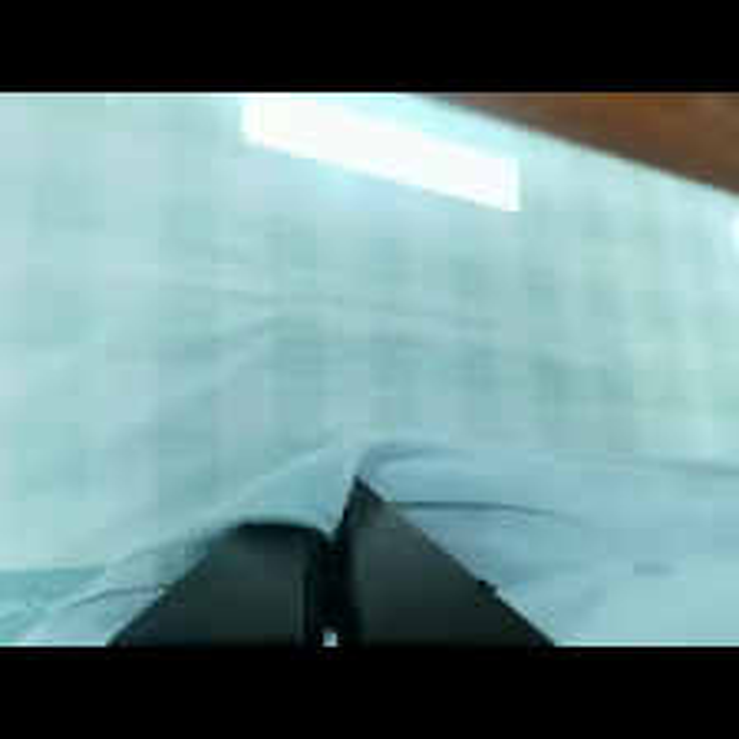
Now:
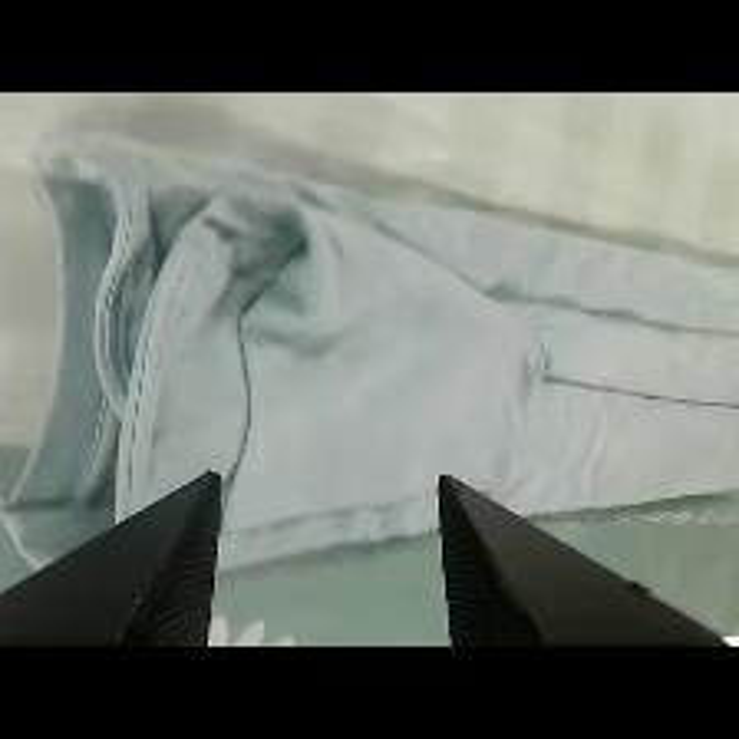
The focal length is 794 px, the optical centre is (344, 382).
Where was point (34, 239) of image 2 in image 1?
out of view
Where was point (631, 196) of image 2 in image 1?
[459, 317]
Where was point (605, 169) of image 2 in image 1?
[427, 302]
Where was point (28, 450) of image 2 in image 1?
out of view
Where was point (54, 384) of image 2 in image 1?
out of view
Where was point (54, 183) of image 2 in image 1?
out of view
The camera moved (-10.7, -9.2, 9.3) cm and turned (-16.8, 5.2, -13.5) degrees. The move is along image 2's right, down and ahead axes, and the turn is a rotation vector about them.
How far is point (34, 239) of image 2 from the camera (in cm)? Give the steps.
In image 1: out of view, so can't triangulate
Depth by eye ≈ 27.5 cm
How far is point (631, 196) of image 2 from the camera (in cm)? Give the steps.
In image 1: (459, 317)
Lens distortion: small
Corrected for the turn = (459, 317) rotated by (16.8, -5.2, 13.5) degrees = (433, 96)
Parallax in x = 433 - 631 = -198 px
Pixels from centre = 433 - 344 = 89 px
Depth = (focal length × move right - pixels from centre × move ahead) / parallax = (794 × (-10.7) - 89 × 9.3) / (-198) = (-8495.8 - 827.7) / (-198) = -9323.5 / (-198) = 47.1 cm
